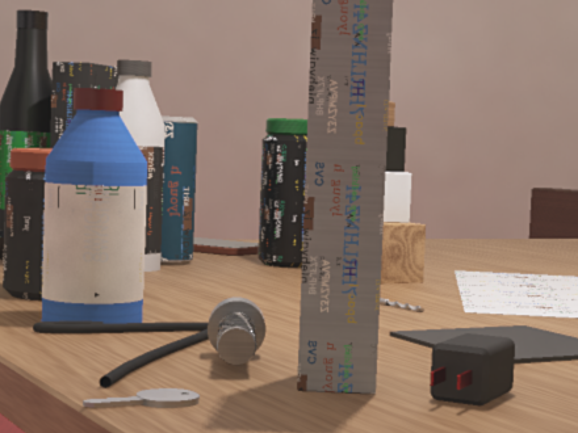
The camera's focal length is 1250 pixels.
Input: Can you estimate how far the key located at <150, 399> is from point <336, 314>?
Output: A string stretched from point <336, 314> to the key located at <150, 399> would measure 9.7 cm.
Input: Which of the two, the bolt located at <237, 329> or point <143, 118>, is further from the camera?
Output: Of the bolt located at <237, 329> and point <143, 118>, the one with the larger depth is point <143, 118>.
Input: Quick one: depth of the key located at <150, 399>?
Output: In camera coordinates, the key located at <150, 399> has a depth of 54.3 cm.
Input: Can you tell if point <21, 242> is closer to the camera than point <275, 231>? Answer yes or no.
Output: Yes.
